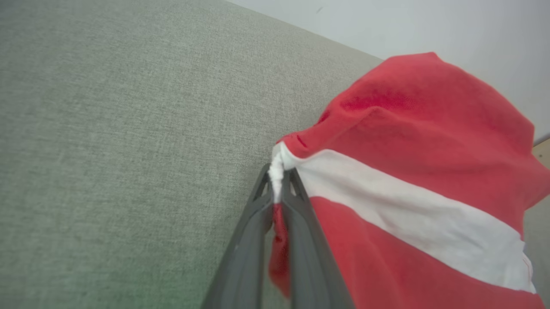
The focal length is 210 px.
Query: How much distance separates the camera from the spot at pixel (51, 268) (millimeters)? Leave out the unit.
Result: 83
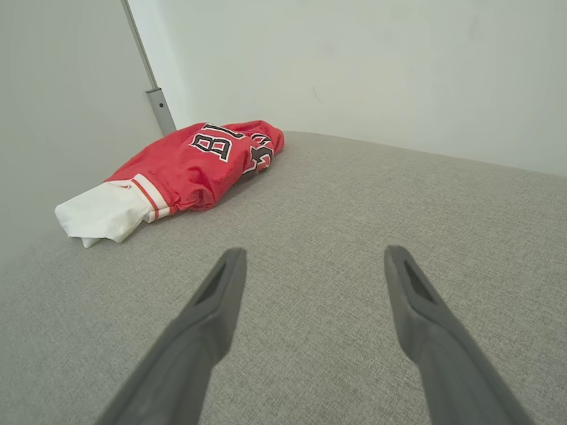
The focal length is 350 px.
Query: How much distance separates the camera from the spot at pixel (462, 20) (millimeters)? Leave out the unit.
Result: 474
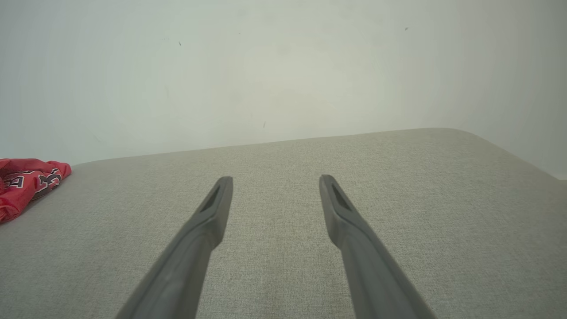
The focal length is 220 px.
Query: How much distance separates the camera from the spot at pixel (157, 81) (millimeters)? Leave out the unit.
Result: 609
